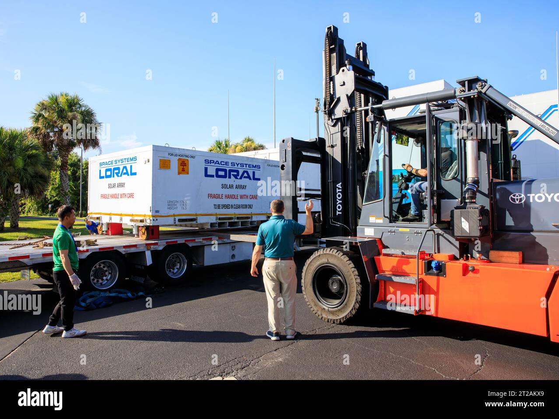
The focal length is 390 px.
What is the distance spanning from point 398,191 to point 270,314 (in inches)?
102

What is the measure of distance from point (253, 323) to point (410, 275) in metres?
2.52

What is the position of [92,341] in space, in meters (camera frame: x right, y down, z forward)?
(-2.59, 1.84, 5.40)

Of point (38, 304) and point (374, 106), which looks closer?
point (374, 106)

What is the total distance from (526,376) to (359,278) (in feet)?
7.27

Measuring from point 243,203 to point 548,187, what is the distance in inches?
309

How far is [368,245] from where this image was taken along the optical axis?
5702 millimetres

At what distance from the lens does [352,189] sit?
6.71 meters

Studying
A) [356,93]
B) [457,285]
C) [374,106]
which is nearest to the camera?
[457,285]

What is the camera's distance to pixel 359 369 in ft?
14.5

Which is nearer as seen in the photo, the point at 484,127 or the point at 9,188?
the point at 484,127

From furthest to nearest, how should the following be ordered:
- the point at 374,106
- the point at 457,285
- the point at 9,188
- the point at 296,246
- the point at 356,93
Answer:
1. the point at 9,188
2. the point at 296,246
3. the point at 356,93
4. the point at 374,106
5. the point at 457,285

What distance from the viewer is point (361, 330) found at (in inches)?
227

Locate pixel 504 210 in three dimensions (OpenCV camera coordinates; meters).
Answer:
(2.91, 0.01, 5.00)

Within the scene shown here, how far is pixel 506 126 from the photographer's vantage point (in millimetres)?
6005

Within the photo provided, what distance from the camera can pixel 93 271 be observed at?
26.2 ft

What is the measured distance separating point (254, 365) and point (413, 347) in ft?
6.92

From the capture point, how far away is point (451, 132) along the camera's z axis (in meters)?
5.25

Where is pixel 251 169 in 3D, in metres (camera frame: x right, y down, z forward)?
(-0.81, -1.18, 11.39)

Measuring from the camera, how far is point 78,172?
4851cm

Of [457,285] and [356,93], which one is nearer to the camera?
[457,285]

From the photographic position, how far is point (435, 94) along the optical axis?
200 inches

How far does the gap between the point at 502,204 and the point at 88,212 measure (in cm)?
1047
